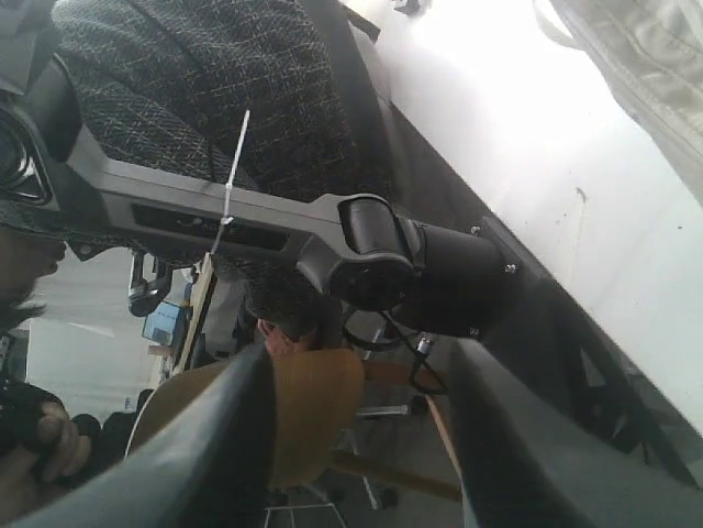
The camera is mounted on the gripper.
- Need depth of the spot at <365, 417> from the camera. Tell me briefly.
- About 2.155 m from the camera.
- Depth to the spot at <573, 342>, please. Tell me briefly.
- Around 0.438 m.
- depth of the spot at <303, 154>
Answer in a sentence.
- The spot at <303, 154> sits about 0.818 m away.
